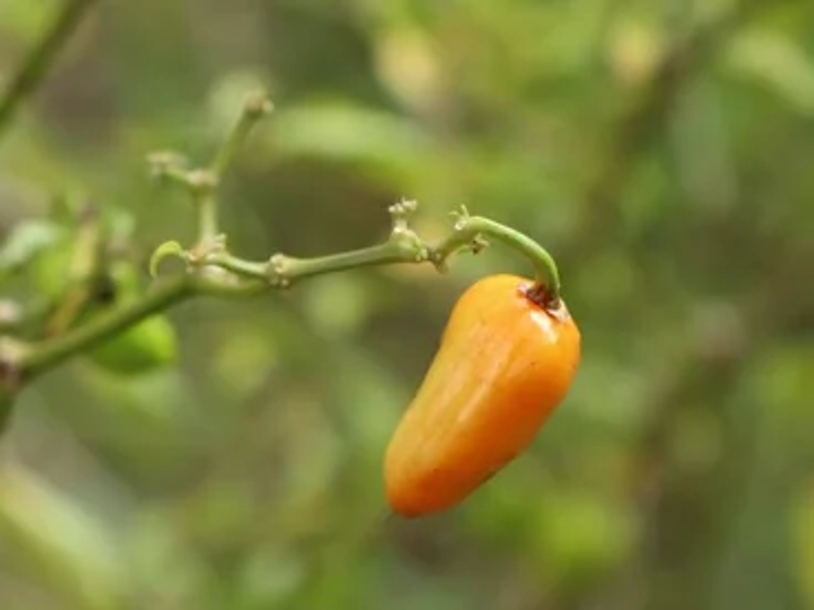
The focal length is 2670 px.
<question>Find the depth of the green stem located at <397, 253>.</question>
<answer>Approximately 285 mm</answer>
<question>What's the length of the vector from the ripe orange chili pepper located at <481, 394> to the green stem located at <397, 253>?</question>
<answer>Approximately 18 mm</answer>
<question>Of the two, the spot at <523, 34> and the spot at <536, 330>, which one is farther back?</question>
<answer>The spot at <523, 34></answer>
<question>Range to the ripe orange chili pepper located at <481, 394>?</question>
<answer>Approximately 284 mm</answer>
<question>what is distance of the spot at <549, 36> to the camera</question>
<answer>Approximately 531 mm</answer>
